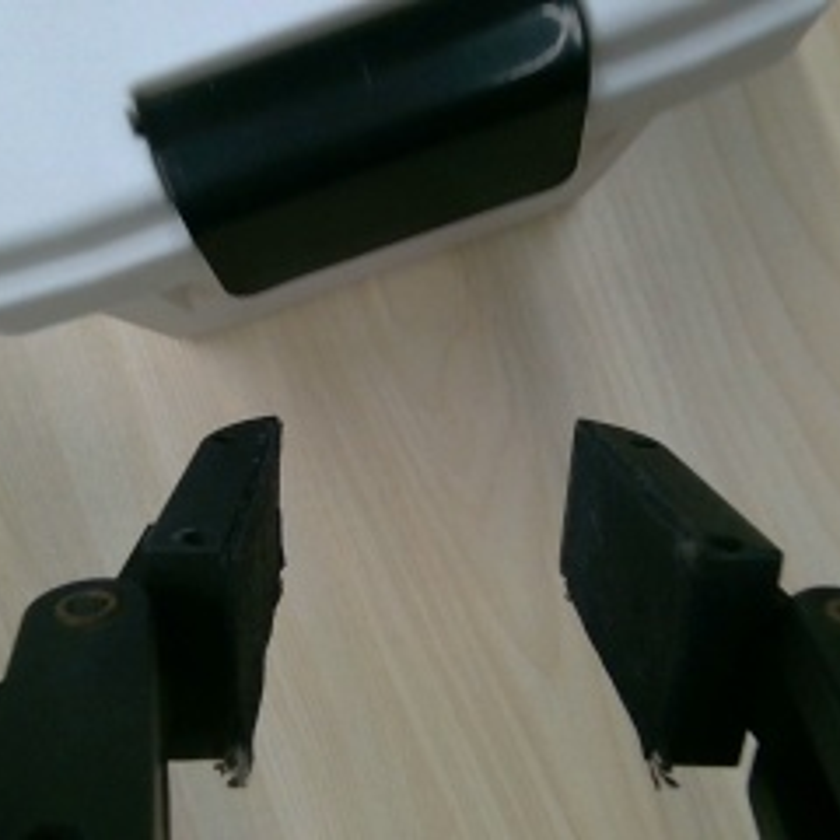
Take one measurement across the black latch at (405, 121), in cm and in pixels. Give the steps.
Real size ≈ 6.6 cm
Endpoints: (174, 200), (588, 60)
Size in pixels = √((588 − 174)² + (200 − 60)²) = 437 px
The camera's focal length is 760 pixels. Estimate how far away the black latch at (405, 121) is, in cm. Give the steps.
Distance = focal length × real size ÷ size in pixels = 760 × 6.6 ÷ 437 = 11.5 cm
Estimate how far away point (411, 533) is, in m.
0.256
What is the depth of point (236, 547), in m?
0.076
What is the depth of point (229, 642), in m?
0.074
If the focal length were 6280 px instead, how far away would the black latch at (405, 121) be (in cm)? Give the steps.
Distance = focal length × real size ÷ size in pixels = 6280 × 6.6 ÷ 437 = 94.8 cm
